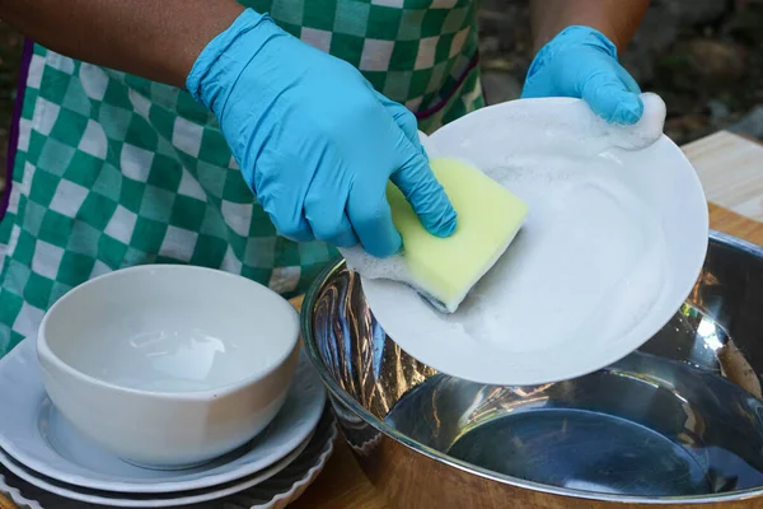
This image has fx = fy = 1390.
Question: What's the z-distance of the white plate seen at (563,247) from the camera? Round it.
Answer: about 89 centimeters

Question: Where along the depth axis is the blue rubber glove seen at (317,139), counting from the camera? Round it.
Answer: about 82 centimeters

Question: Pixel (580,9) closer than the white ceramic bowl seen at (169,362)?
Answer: no

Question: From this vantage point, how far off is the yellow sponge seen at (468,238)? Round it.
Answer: about 84 centimeters

